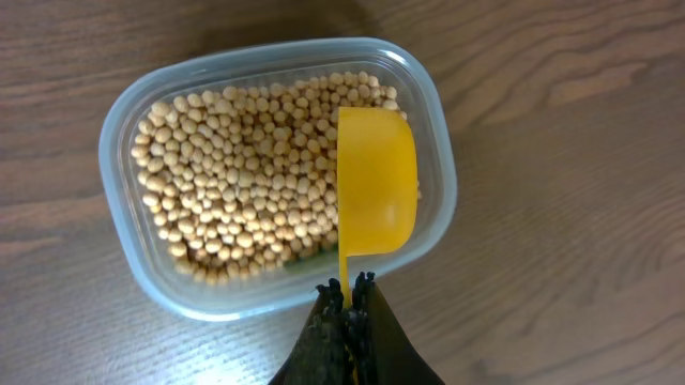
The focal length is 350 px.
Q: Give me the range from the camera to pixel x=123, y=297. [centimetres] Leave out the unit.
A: 20.5
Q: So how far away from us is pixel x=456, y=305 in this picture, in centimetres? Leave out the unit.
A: 27.0
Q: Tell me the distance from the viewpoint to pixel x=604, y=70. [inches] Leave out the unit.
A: 12.2
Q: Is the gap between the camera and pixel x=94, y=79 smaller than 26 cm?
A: yes
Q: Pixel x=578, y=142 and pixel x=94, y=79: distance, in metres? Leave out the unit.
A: 0.367
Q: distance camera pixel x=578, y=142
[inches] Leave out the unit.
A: 11.9
